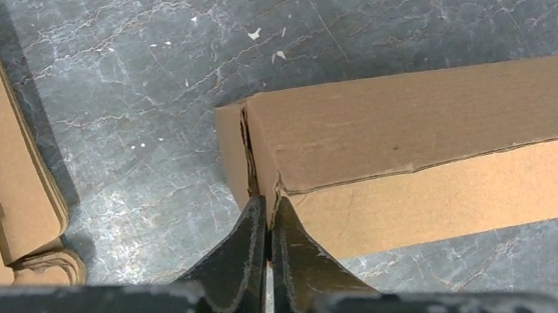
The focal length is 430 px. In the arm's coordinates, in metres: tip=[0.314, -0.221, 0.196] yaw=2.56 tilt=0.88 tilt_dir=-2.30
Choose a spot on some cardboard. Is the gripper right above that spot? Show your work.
Cardboard: pixel (414, 158)
Where the gripper would land: (230, 173)
Gap right in the image ≈ 0.049 m
Gap up in the image ≈ 0.017 m
Image right, in the arm's axes = (cos(yaw), sin(yaw)) = (cos(2.56), sin(2.56)) = (-0.836, 0.549)
Image up, in the arm's axes = (-sin(yaw), cos(yaw)) = (-0.549, -0.836)
Move = gap right · image right + gap up · image up = 0.049 · (-0.836, 0.549) + 0.017 · (-0.549, -0.836) = (-0.050, 0.013) m
New position = tip + move = (0.314, -0.221) + (-0.050, 0.013) = (0.264, -0.208) m
Distance to move = √((-0.050)² + 0.013²) = 0.052 m
Lined up (within 0.02 m)? 0.052 ≥ 0.02, so no
